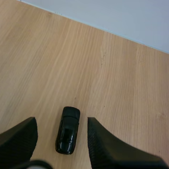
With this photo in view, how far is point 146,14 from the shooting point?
10.47 inches

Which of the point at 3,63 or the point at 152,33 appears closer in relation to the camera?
the point at 3,63

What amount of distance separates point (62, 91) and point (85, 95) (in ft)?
0.133

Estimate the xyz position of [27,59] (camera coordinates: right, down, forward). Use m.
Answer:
(-0.103, -0.046, 0.243)

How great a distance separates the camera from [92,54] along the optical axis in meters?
0.283

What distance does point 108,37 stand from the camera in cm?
31.6

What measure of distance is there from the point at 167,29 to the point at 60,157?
0.310 m

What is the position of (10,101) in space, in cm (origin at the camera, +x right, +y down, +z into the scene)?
(-11.5, 2.6, 20.5)

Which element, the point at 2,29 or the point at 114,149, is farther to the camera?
the point at 2,29

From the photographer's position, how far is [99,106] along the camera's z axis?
0.237 m

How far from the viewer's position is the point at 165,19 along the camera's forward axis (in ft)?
0.883

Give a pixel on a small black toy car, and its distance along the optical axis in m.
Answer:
[67,130], 0.186 m

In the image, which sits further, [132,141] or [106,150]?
[132,141]

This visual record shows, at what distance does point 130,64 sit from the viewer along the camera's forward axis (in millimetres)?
296

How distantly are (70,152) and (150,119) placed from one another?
158mm

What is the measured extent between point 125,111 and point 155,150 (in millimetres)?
77

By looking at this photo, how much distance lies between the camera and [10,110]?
199 mm

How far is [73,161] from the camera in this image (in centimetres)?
19.1
